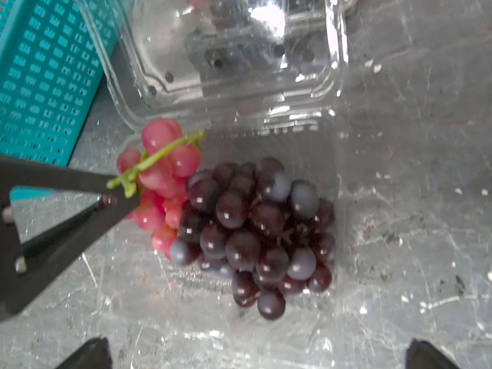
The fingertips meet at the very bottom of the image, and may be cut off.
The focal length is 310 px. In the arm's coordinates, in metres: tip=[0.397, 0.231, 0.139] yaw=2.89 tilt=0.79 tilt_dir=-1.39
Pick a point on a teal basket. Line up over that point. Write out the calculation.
Teal basket: pixel (6, 101)
Where the gripper would land: (337, 302)
Gap right in the image ~ -0.245 m
Gap up in the image ~ 0.143 m
Image right, in the arm's axes = (cos(yaw), sin(yaw)) = (cos(2.89), sin(2.89)) = (-0.969, 0.249)
Image up, in the arm's axes = (-sin(yaw), cos(yaw)) = (-0.249, -0.969)
Move = gap right * image right + gap up * image up = -0.245 * (-0.969, 0.249) + 0.143 * (-0.249, -0.969) = (0.202, -0.200) m
Goal = tip + move = (0.397, 0.231) + (0.202, -0.200) = (0.599, 0.031) m
Distance to move = sqrt(0.202**2 + (-0.200)**2) = 0.284 m
Lined up already (within 0.02 m)? 0.284 >= 0.02, so no
